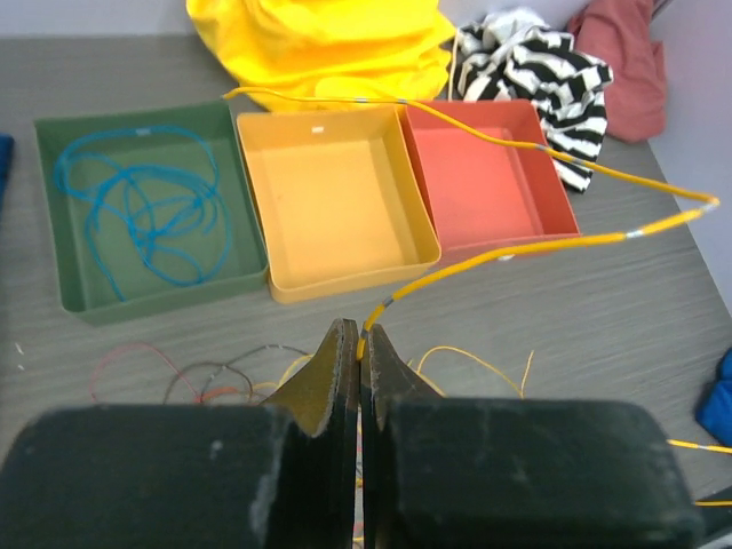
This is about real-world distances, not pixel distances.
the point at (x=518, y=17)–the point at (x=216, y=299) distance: 56 centimetres
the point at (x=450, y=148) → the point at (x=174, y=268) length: 38 centimetres
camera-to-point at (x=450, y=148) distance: 60 centimetres
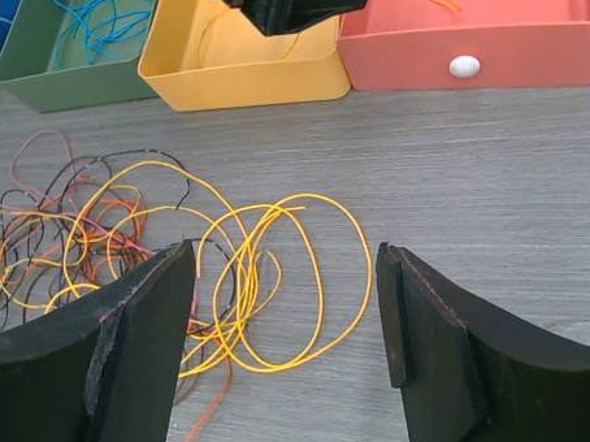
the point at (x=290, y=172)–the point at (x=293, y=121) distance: 5 centimetres
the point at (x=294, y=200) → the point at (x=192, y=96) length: 14 centimetres
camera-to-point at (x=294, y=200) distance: 41 centimetres
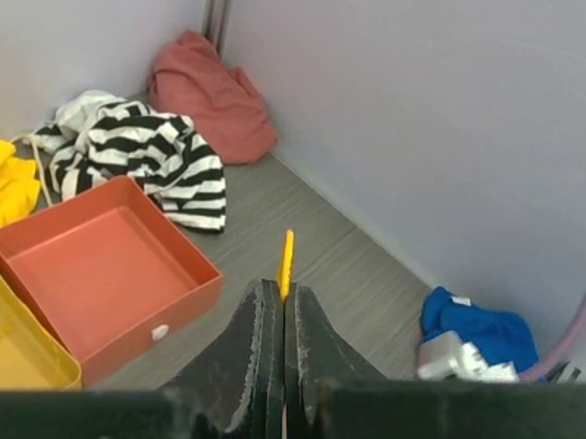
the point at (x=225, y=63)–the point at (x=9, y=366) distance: 58 centimetres
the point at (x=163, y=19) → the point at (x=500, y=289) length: 62 centimetres
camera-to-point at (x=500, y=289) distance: 80 centimetres
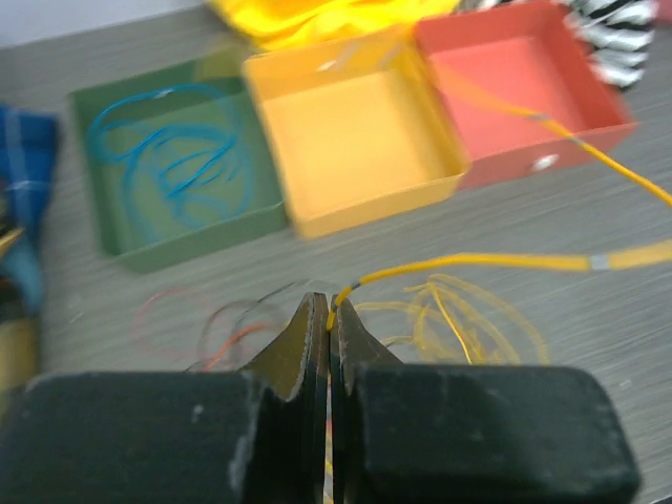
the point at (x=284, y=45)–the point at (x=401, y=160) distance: 20 centimetres
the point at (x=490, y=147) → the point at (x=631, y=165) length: 16 centimetres
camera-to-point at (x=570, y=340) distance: 41 centimetres
